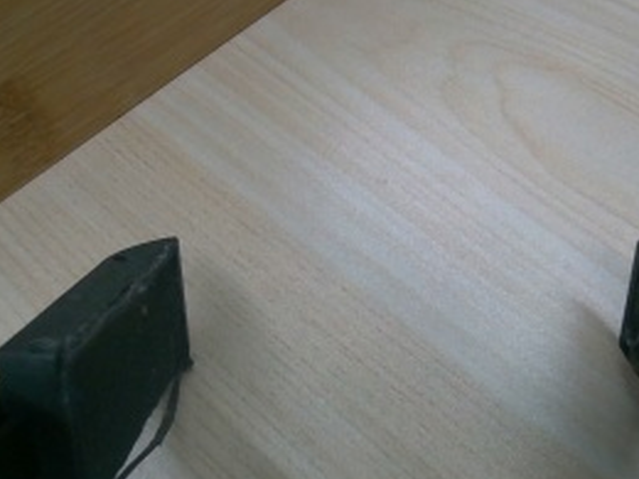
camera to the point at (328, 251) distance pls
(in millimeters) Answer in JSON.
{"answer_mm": 111}
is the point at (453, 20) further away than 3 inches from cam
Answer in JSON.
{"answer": true}
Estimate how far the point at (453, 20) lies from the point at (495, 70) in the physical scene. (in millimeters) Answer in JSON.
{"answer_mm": 20}
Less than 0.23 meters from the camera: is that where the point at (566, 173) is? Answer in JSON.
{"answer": true}
